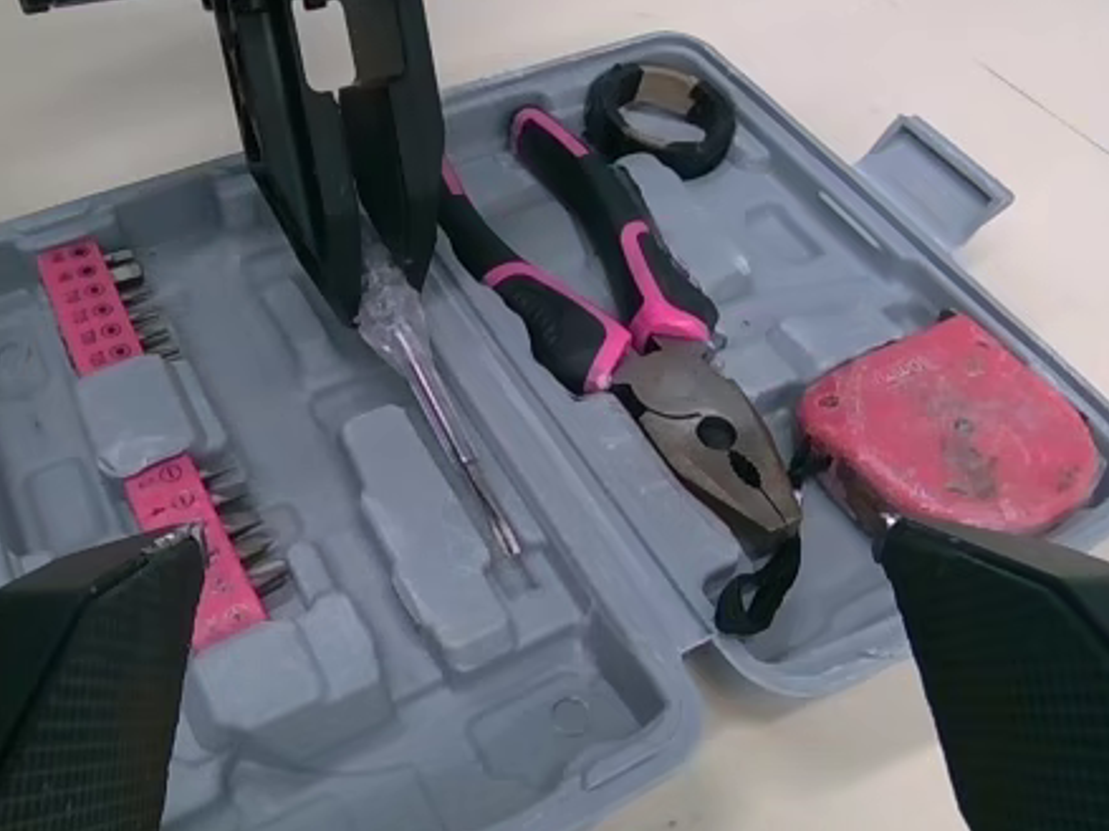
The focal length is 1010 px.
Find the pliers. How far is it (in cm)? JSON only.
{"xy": [698, 418], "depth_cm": 23.6}
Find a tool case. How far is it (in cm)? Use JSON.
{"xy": [438, 708], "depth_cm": 19.8}
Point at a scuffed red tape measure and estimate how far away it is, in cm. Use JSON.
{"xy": [933, 425], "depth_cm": 23.0}
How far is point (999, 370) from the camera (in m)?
0.239
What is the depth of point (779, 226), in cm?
27.9
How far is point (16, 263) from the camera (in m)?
0.264
